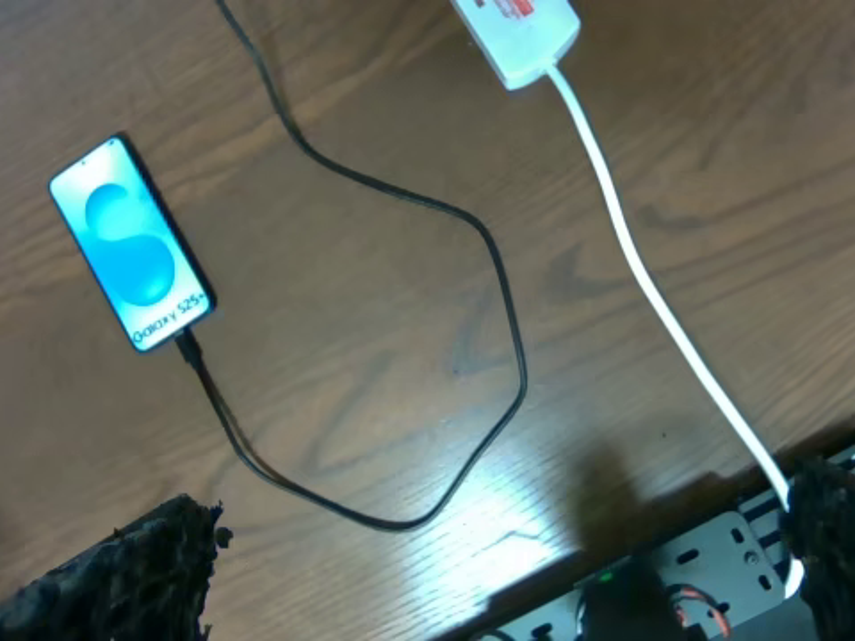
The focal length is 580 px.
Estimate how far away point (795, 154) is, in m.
0.396
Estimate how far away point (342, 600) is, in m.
0.437
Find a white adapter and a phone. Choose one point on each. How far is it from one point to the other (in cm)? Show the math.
White adapter: pixel (522, 29), depth ~ 39.1 cm
Phone: pixel (138, 257), depth ~ 44.0 cm
Offset in the image plane ~ 32.7 cm
Depth offset = 44.0 - 39.1 = 4.9 cm
Straight-line distance = sqrt(offset in the image plane**2 + depth offset**2) = sqrt(32.7**2 + 4.9**2) = 33.1 cm
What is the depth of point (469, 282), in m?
0.422
